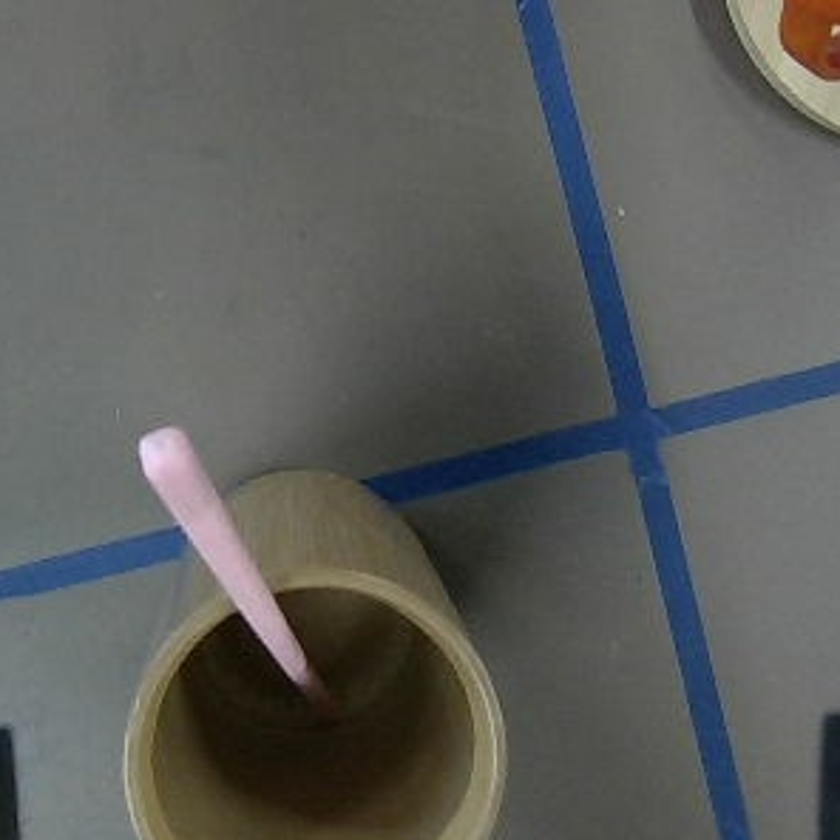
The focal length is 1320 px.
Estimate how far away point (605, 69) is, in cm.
40.9
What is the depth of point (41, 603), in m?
0.409
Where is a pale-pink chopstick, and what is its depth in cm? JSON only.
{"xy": [171, 463], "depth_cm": 19.6}
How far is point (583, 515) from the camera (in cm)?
41.1
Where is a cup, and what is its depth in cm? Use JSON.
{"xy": [310, 827], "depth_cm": 32.7}
